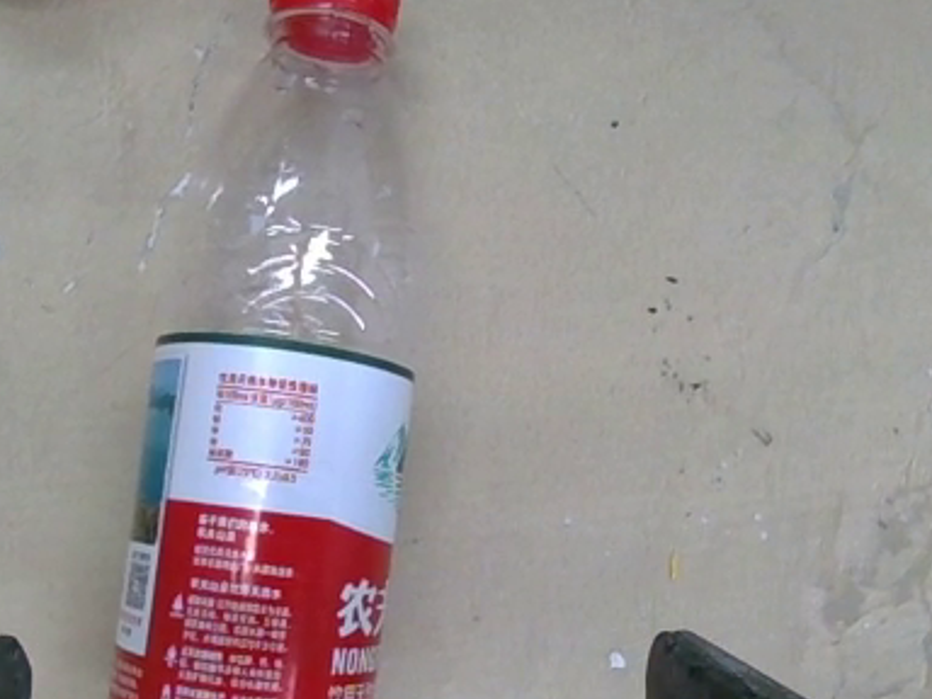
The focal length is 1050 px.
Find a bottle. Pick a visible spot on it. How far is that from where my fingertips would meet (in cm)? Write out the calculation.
Where the fingertips would meet: at (332, 653), depth ≈ 14.8 cm
Bottle: at (280, 389), depth ≈ 22.5 cm
Forward = object depth - fingertip depth = 22.5 - 14.8 = 7.7 cm
Right of the fingertips ≈ -1.5 cm
Down from the fingertips ≈ -4.4 cm
Distance = √(forward² + right² + down²) = √(7.7² + (-1.5)² + (-4.4)²) = 9.0 cm
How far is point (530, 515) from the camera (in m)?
0.306
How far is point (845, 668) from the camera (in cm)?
33.2
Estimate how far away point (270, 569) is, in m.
0.224
